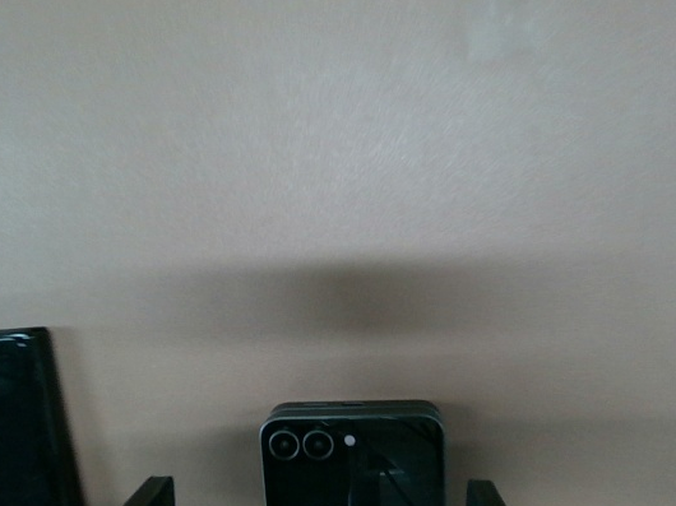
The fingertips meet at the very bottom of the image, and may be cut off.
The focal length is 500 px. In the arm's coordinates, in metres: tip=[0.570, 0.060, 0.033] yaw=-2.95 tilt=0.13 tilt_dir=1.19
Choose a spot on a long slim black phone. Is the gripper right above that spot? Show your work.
Long slim black phone: pixel (353, 469)
Going straight down, the gripper lands at: (329, 459)
Offset right in the picture ≈ 0.009 m
Offset up in the picture ≈ -0.004 m
Picture right, in the arm's axes = (cos(yaw), sin(yaw)) = (cos(-2.95), sin(-2.95)) = (-0.982, -0.190)
Picture up, in the arm's axes = (-sin(yaw), cos(yaw)) = (0.190, -0.982)
Move = offset right × picture right + offset up × picture up = 0.009 × (-0.982, -0.190) + (-0.004) × (0.190, -0.982) = (-0.010, 0.002) m
New position = tip + move = (0.570, 0.060) + (-0.010, 0.002) = (0.560, 0.062) m
Distance to move = √((-0.010)² + 0.002²) = 0.010 m
Lined up (within 0.02 m)? 0.010 < 0.02, so yes
